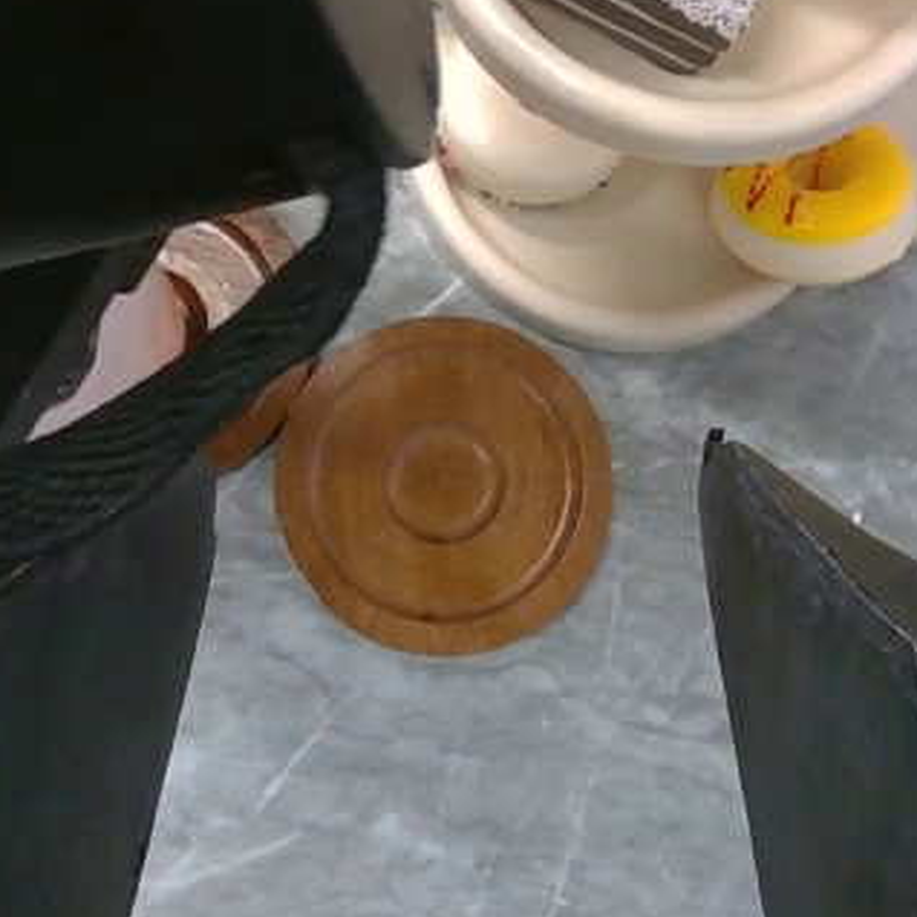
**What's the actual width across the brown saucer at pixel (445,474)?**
0.107 m

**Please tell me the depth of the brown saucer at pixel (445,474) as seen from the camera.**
0.370 m

